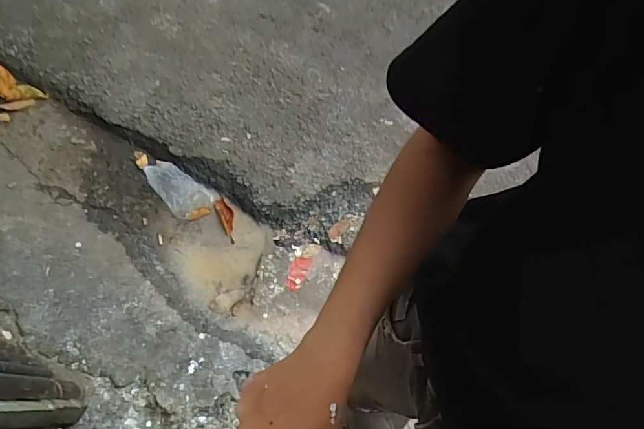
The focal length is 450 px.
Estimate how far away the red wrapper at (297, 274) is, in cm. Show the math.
Edges: (304, 256), (289, 290)
Real size ≈ 11.4 cm
Apparent size = √((304 - 289)² + (290 - 256)²) = 37 px
Distance = focal length · real size / apparent size = 450 · 11.4 / 37 = 138.6 cm
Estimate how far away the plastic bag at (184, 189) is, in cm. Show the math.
Edges: (141, 167), (211, 212)
Real size ≈ 26.8 cm
Apparent size = √((211 - 141)² + (212 - 167)²) = 83 px
Distance = focal length · real size / apparent size = 450 · 26.8 / 83 = 145.3 cm
